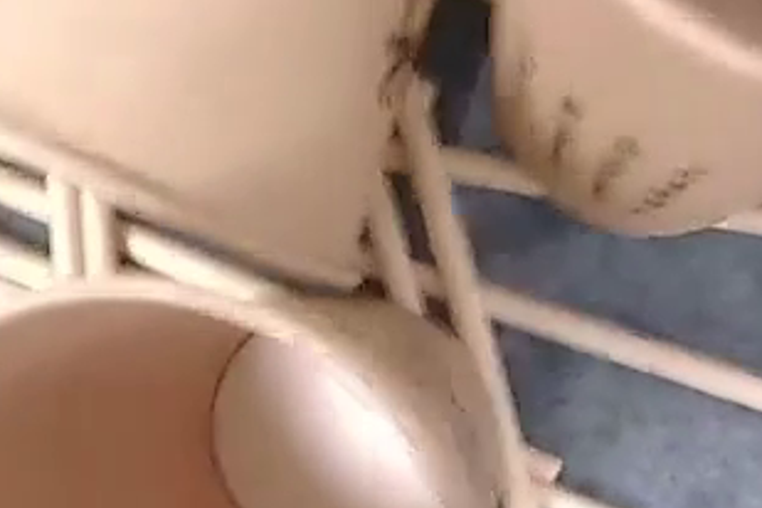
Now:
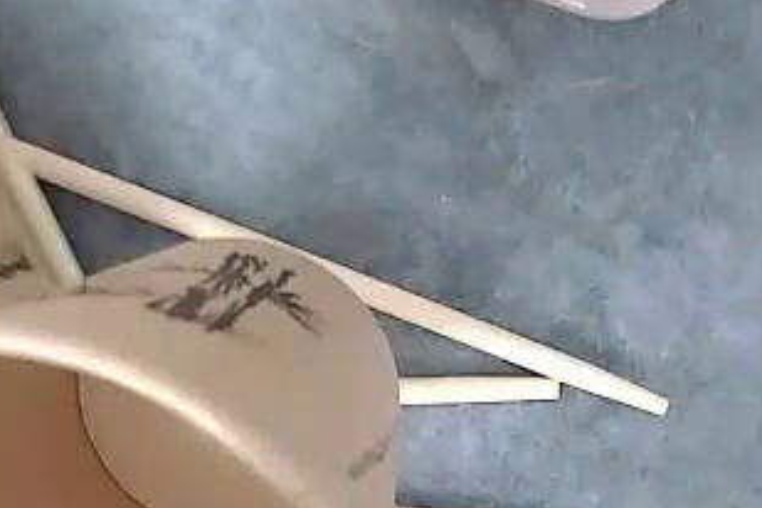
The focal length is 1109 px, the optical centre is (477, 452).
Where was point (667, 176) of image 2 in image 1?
out of view
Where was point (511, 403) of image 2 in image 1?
out of view
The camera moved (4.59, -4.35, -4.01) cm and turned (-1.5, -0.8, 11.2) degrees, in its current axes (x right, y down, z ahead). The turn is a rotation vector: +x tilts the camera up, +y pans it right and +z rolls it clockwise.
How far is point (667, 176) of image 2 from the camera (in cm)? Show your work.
In image 1: out of view, so can't triangulate
Depth ≈ 23.0 cm
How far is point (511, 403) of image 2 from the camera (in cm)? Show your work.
In image 1: out of view, so can't triangulate
Depth ≈ 24.3 cm
